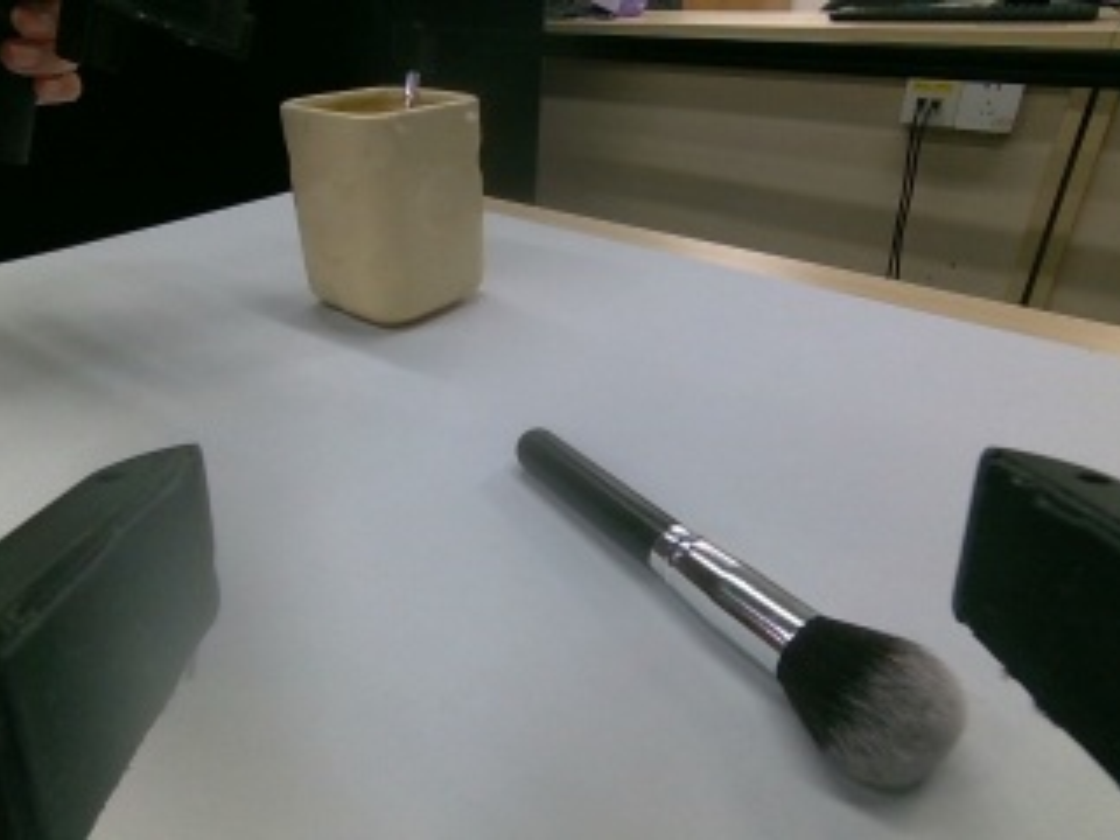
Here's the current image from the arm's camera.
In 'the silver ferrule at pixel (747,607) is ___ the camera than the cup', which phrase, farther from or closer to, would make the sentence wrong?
farther from
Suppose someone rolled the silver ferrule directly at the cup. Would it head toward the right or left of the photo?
left
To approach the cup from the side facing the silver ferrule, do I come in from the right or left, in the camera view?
right
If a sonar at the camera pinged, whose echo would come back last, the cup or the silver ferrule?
the cup
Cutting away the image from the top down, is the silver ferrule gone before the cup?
no
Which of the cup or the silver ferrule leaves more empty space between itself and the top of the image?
the silver ferrule
